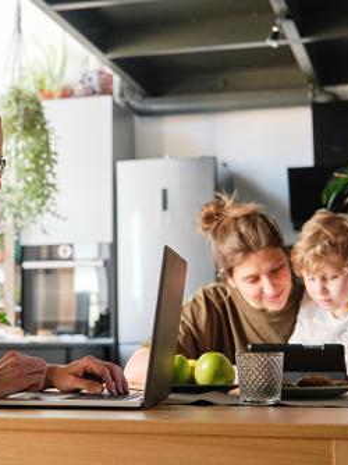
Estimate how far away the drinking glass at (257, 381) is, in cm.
161.0
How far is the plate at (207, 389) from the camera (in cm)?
192.9
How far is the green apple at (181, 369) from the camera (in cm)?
199.5
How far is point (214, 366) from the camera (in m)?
1.959
